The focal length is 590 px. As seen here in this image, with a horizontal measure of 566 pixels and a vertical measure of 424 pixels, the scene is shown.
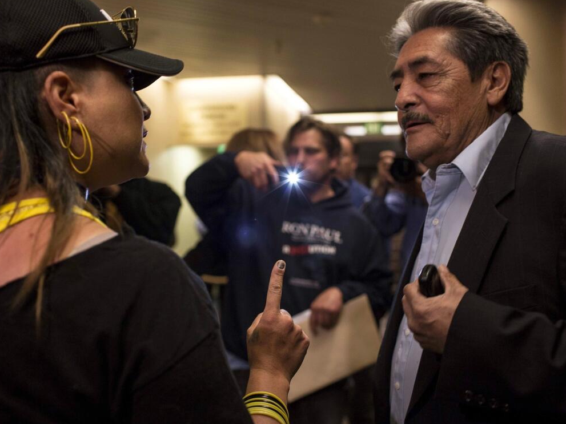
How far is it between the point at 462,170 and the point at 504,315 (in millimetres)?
377

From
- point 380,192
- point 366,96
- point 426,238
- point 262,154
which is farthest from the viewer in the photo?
point 380,192

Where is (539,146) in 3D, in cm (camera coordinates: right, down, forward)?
(50, -13, 117)

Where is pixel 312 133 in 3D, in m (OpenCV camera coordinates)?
(0.12, -0.32, 2.37)

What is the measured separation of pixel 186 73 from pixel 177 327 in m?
1.00

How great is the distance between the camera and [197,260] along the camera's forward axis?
2.15 meters

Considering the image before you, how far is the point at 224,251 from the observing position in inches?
85.7

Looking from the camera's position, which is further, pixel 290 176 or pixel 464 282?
pixel 290 176

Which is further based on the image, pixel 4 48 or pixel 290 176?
pixel 290 176

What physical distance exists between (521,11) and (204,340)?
157 centimetres

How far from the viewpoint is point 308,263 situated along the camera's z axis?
216 cm

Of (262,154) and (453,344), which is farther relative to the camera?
(262,154)

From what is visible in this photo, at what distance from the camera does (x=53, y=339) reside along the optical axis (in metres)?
0.63

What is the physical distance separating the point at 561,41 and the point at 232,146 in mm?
1133

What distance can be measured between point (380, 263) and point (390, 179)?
22.3 inches

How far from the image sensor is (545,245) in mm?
1069

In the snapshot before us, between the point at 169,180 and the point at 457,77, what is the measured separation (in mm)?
1257

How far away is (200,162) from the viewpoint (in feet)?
6.94

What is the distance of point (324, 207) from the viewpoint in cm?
222

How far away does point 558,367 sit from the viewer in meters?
0.97

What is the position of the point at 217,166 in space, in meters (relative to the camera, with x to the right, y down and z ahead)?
(-0.24, -0.17, 2.16)

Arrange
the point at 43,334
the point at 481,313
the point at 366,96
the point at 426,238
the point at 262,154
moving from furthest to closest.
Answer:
the point at 366,96, the point at 262,154, the point at 426,238, the point at 481,313, the point at 43,334

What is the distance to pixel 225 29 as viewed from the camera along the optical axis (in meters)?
1.76
